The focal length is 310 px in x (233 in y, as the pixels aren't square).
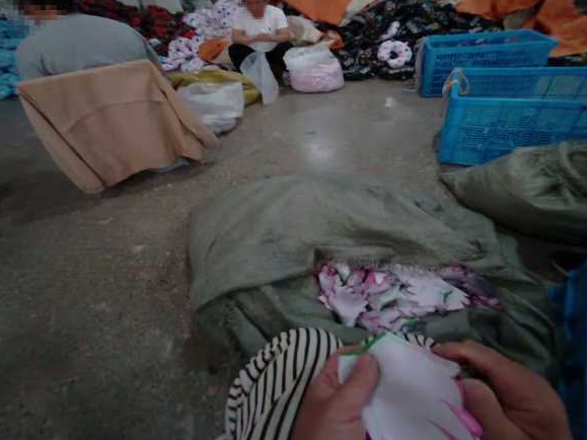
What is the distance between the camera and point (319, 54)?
80.52 inches

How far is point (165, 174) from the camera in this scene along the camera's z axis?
4.809 feet

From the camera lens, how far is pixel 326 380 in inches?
11.26

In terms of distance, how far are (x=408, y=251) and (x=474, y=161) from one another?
2.793 feet

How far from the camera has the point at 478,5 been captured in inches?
83.58

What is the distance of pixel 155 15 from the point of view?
10.500 ft

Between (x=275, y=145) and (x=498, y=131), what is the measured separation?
1045mm

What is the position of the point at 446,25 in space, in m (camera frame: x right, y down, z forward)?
(1.329, -2.202, 2.229)

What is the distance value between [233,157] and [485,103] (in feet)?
3.760

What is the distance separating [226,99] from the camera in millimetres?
1665

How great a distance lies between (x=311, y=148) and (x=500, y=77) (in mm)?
991

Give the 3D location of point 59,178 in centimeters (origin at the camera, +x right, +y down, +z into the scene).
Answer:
(-117.7, -27.9, 155.1)

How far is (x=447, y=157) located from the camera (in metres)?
1.333

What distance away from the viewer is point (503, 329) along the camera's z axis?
69.5cm

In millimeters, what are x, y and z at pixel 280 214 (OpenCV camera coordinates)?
(-36, -24, 835)

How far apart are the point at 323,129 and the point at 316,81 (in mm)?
665

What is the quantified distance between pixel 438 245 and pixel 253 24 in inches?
91.71

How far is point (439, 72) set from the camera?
5.795 ft
